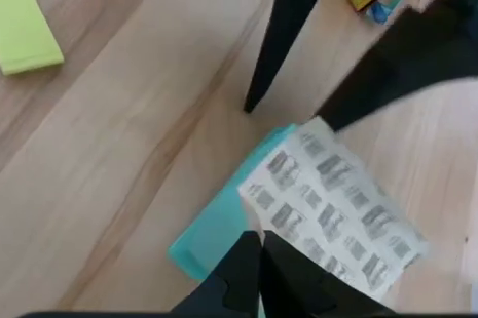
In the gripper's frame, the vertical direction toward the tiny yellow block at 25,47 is up.
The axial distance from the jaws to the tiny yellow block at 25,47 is 1.0 inches.
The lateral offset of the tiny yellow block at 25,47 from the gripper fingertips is 3.1 inches to the left.
